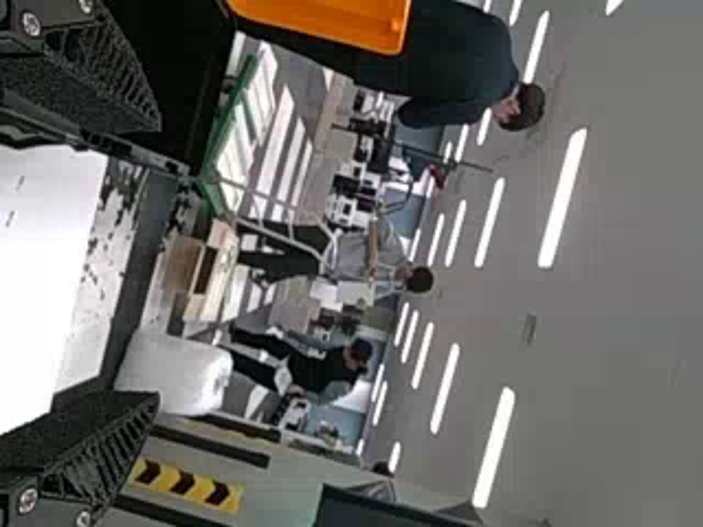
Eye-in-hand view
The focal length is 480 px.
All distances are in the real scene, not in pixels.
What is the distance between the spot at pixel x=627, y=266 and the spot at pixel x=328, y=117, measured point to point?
15.5 ft
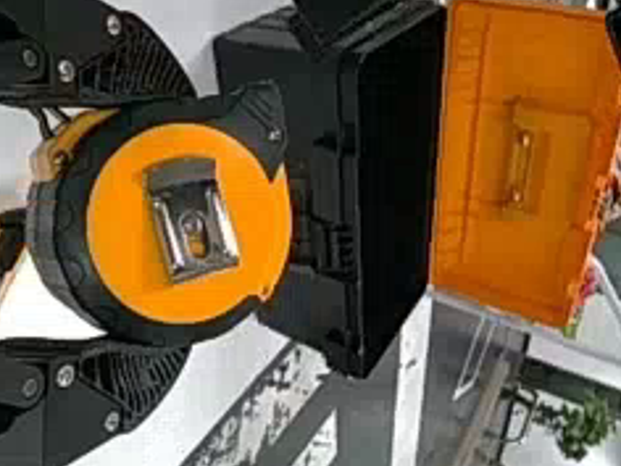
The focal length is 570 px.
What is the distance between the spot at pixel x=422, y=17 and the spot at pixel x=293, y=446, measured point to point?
8.6 ft
